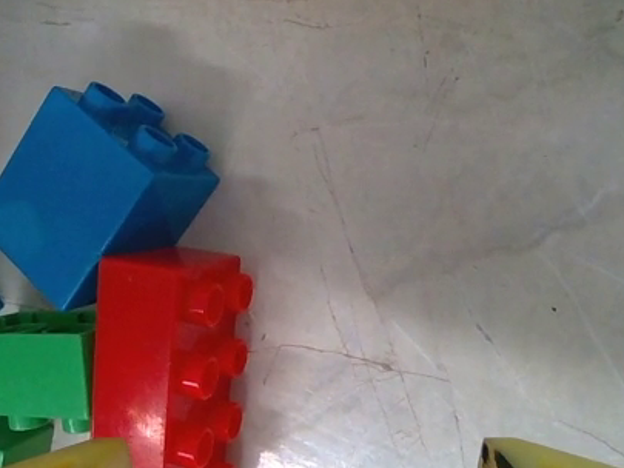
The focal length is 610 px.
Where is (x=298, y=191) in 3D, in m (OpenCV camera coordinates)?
(-0.003, -0.010, 0.146)

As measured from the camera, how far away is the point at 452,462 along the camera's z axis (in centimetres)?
13.8

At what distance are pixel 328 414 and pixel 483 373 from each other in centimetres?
3.8

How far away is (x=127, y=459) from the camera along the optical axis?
0.291 ft

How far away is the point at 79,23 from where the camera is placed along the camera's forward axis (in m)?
0.162

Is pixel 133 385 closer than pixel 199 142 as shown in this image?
Yes

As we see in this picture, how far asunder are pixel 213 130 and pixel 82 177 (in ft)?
0.122

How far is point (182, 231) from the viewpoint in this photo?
6.01 inches

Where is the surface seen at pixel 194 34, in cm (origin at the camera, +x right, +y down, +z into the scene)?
(-2.9, -5.0, 15.1)

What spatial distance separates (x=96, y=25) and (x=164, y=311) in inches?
3.35

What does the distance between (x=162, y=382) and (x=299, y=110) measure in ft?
0.228

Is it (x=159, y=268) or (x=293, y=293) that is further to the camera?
(x=293, y=293)

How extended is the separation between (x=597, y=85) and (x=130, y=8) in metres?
0.114

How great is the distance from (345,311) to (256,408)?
3.5 centimetres

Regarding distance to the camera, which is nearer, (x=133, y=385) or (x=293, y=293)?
(x=133, y=385)

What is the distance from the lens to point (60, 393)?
0.132m

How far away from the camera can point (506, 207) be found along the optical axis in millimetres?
132

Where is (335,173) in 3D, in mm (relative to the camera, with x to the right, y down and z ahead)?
(5, -14, 143)

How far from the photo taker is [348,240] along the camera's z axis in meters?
0.143

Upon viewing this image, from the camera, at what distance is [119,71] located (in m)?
0.159

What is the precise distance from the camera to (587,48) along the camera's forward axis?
125 millimetres
